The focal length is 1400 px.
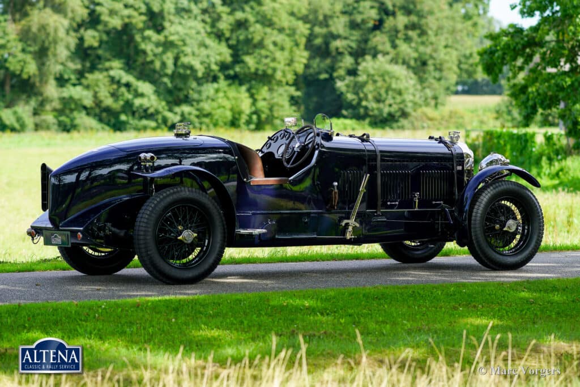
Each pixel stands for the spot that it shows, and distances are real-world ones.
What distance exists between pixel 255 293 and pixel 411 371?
177 inches

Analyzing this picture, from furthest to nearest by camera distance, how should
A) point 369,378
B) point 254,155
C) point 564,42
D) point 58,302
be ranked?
point 564,42 → point 254,155 → point 58,302 → point 369,378

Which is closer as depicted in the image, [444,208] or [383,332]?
[383,332]

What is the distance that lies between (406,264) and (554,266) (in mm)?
1836

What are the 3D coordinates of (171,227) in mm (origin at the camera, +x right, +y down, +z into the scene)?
(-1123, 323, 13327)

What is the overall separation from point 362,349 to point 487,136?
5426cm

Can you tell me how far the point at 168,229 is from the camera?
13269 mm

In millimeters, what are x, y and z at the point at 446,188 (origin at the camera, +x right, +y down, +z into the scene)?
(1812, -59, 16269)

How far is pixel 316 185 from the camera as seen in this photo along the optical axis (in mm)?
14873

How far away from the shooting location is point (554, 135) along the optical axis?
5506 cm

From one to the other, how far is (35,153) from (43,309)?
64.1 metres

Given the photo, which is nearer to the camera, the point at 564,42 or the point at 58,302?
the point at 58,302

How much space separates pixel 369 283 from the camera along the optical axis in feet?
46.1

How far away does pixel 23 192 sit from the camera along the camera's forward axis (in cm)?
4392

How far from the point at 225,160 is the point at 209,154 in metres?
0.18

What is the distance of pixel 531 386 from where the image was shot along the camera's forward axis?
25.4 feet

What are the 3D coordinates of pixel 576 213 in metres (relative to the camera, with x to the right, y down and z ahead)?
(5.53, 0.38, 27.03)

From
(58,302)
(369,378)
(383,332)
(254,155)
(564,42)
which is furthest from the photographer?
(564,42)

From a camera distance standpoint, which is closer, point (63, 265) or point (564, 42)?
point (63, 265)

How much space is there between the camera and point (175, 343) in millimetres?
9146

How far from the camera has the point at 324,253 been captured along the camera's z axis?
62.2ft

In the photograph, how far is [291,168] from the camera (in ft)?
50.2

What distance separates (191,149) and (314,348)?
5.48 meters
